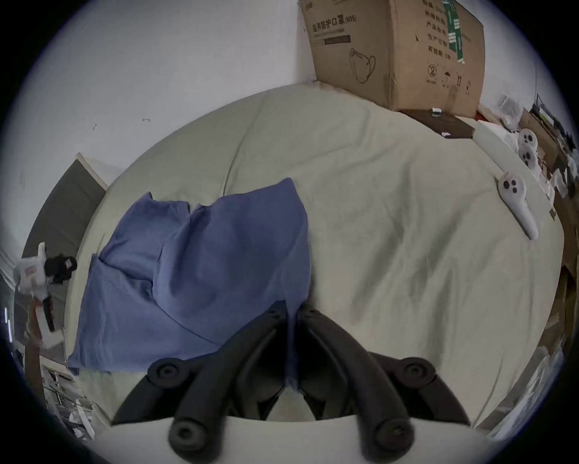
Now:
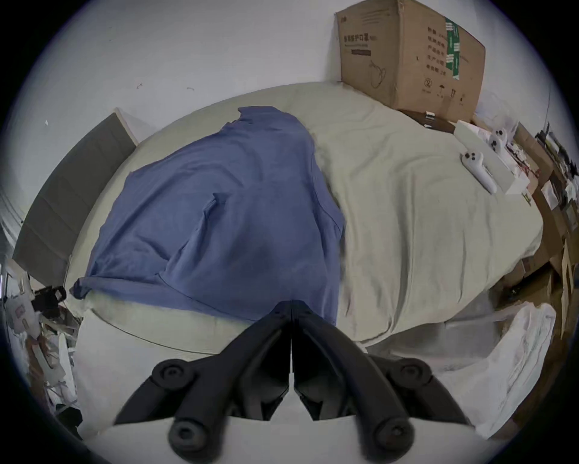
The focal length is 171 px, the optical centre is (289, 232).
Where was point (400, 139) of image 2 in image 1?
[425, 176]
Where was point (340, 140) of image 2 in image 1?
[329, 202]
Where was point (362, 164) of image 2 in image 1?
[374, 271]
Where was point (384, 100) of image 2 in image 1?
[377, 99]
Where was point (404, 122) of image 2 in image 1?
[416, 133]
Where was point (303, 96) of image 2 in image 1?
[269, 109]
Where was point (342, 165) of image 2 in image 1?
[335, 282]
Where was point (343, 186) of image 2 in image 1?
hidden
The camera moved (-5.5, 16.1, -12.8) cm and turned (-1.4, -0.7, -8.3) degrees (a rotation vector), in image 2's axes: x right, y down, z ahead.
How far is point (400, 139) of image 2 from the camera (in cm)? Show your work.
Match in image 1: (425, 176)
Lens distortion: too large to triangulate
Estimated depth ~ 30.8 cm
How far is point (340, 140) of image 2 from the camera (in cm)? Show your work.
Match in image 1: (329, 202)
Lens distortion: too large to triangulate
Estimated depth ~ 31.7 cm
